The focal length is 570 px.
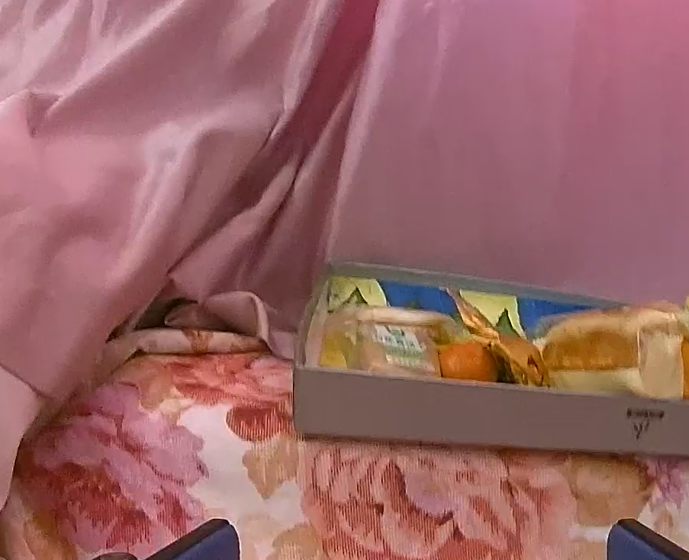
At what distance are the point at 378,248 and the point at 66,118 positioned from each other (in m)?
0.292

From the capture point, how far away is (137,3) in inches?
19.13

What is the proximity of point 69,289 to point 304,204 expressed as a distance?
0.267 m

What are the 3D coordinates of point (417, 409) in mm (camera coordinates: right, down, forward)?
(35, 63, 271)

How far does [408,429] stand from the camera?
10.82 inches

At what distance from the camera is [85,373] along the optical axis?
0.921 feet

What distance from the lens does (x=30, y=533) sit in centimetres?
24.2

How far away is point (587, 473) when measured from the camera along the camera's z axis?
282mm

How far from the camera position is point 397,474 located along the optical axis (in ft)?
0.912

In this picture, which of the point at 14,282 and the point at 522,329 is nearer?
the point at 14,282

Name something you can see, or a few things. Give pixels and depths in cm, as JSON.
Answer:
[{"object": "shallow grey tray", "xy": [539, 413], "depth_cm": 26.8}, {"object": "floral bedspread", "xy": [417, 526], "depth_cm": 27.1}, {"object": "green-labelled pack", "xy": [398, 340], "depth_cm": 31.6}, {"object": "wrapped bun", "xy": [616, 350], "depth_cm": 27.6}]

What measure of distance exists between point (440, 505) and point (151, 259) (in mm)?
211

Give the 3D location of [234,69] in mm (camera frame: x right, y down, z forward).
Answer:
(-104, -195, 494)

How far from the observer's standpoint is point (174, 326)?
36.9 centimetres

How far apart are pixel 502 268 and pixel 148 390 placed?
0.367m

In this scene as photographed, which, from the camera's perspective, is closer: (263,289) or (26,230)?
(26,230)

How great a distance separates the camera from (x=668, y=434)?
0.882ft

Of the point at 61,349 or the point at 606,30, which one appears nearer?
the point at 61,349
